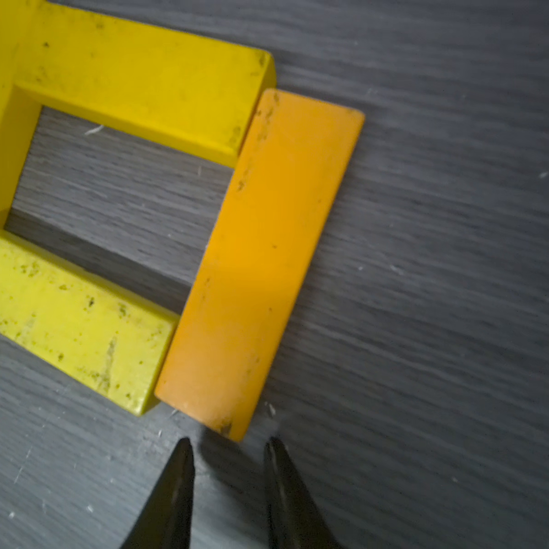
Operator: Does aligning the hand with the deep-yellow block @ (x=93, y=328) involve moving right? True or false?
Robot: false
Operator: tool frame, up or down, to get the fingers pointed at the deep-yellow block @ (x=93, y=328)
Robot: up
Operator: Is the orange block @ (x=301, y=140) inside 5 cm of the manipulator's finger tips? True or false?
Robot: false
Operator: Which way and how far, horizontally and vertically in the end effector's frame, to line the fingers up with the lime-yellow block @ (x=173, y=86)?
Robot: left 2.1 cm, up 9.5 cm
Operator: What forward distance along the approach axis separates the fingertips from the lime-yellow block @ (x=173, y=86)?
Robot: ~4.8 cm
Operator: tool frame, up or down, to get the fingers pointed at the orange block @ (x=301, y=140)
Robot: up
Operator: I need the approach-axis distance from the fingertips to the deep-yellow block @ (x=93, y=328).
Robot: ~1.8 cm
